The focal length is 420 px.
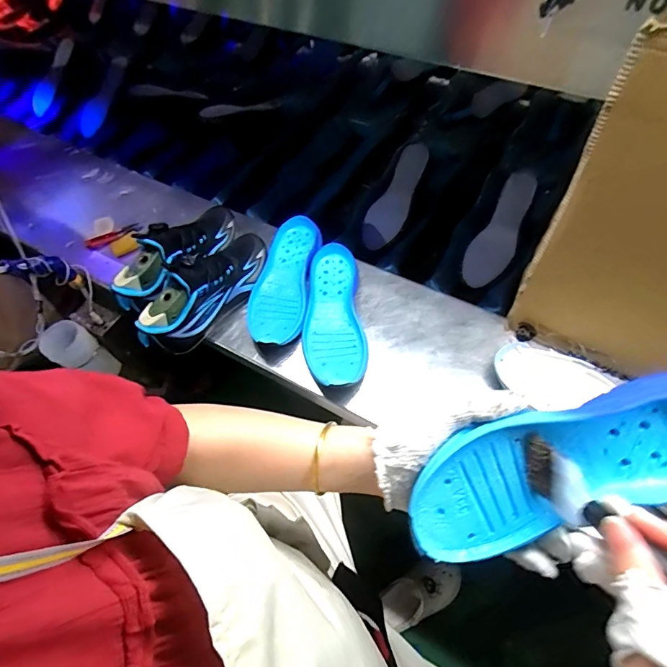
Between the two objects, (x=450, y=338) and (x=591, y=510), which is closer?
(x=591, y=510)

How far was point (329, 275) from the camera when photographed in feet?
2.163

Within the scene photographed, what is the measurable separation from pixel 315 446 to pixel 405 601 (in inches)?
34.57

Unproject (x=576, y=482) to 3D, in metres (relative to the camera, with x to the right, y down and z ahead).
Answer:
(0.162, 0.099, 0.280)

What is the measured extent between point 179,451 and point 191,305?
307mm

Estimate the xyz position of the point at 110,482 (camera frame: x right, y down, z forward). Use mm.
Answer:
(-121, 81, 228)

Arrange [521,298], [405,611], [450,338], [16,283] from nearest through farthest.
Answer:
[521,298]
[450,338]
[16,283]
[405,611]

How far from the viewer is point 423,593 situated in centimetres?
100.7

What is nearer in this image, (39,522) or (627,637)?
(39,522)

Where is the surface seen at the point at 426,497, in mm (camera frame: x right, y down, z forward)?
(67, 119, 306)

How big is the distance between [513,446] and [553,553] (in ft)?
0.261

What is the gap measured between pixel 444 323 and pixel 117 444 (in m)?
0.478

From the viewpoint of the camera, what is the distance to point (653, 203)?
0.418m

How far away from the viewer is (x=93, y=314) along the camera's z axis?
0.730 m

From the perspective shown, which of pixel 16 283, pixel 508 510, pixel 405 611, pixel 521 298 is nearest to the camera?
pixel 508 510

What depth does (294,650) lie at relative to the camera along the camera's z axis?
20.7cm

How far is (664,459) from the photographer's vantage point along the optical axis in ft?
0.937

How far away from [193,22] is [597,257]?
125.5cm

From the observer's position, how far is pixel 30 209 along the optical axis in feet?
2.799

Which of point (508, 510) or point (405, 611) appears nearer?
point (508, 510)

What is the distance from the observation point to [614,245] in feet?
1.510

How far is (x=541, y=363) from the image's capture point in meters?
0.564

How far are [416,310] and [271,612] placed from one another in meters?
0.491
